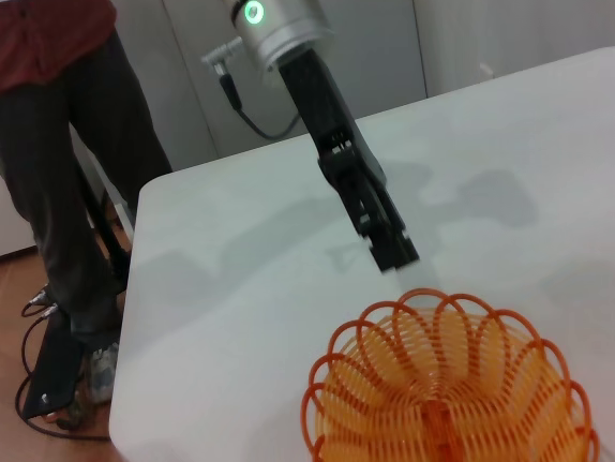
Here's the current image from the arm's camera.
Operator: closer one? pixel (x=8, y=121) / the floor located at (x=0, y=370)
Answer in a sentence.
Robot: In this photo, of pixel (x=8, y=121) and the floor located at (x=0, y=370), the one closer to the camera is pixel (x=8, y=121).
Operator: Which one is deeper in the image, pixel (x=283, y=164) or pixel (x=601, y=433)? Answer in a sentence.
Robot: Comparing how far pixel (x=601, y=433) and pixel (x=283, y=164) are from the camera, the farther is pixel (x=283, y=164).
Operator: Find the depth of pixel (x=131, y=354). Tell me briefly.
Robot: The distance from the camera to pixel (x=131, y=354) is 50.2 centimetres.
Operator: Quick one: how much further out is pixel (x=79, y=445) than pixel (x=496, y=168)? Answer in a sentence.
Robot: From the camera, pixel (x=79, y=445) is more distant than pixel (x=496, y=168) by 86.4 centimetres.
